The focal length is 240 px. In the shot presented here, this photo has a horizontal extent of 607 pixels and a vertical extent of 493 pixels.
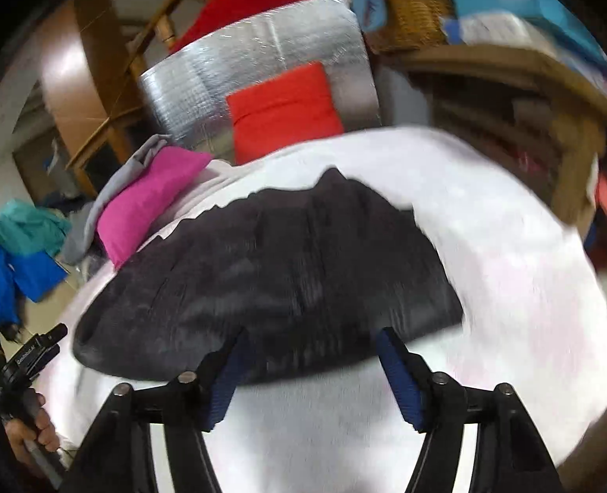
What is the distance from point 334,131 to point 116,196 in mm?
710

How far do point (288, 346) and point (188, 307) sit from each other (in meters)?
0.101

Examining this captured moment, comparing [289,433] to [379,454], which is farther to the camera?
[289,433]

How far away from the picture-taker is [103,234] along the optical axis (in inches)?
19.35

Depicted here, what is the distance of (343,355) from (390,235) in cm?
11.0

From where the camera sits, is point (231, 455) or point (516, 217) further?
point (516, 217)

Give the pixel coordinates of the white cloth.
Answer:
(523, 302)

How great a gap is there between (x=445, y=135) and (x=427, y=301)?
534 millimetres

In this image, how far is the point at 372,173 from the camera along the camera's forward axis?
410 mm

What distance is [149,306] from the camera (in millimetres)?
224

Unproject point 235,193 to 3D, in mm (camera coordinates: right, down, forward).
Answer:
(-157, -123, 533)

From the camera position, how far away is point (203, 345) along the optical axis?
6.83 inches

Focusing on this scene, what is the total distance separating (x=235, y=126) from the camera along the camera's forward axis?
84.4 cm

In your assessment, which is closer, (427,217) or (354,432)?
(354,432)

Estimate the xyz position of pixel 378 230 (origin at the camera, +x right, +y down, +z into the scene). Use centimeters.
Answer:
(6.9, -1.6, 21.5)

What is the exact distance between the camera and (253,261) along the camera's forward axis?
23.4 centimetres

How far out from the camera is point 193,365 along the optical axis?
6.68 inches

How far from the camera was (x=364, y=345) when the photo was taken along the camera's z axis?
0.530ft

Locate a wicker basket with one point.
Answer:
[417, 23]
